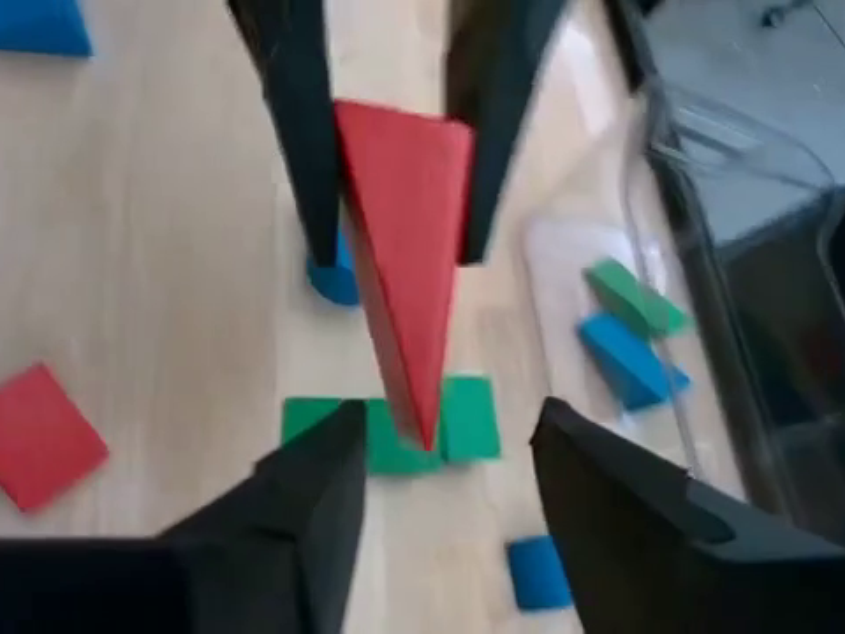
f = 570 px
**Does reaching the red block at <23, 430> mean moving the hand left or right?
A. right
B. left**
B

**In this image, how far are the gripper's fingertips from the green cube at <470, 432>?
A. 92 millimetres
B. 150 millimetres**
B

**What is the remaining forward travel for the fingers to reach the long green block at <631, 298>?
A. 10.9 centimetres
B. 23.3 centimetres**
B

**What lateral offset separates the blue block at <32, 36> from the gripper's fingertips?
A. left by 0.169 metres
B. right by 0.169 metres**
A

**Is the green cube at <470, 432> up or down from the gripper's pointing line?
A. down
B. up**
A

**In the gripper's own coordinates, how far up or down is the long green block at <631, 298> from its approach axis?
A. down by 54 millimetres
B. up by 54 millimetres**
A

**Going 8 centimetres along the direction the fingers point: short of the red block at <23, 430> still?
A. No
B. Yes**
A

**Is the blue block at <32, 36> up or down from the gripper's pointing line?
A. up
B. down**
A

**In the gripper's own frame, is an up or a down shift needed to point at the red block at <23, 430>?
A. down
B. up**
A

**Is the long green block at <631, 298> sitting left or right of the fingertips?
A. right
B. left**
A

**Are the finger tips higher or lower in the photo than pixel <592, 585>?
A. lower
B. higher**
B

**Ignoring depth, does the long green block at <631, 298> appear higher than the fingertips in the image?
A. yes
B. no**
A

